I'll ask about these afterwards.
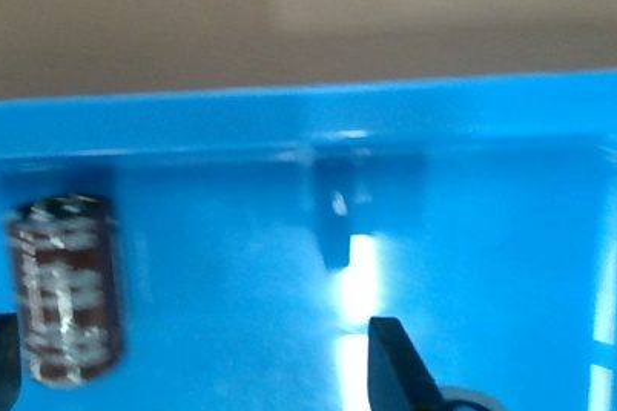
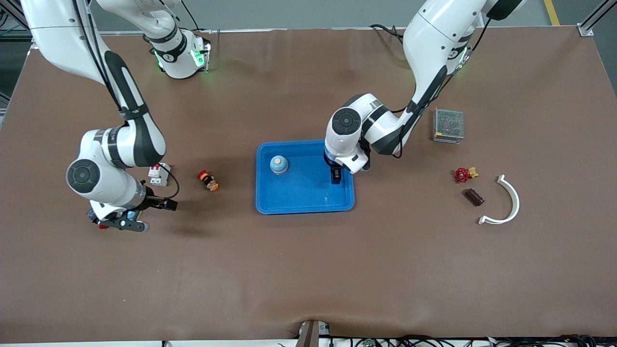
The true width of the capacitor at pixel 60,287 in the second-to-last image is 1.1 in.
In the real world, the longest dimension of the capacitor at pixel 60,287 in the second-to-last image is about 2.1 in.
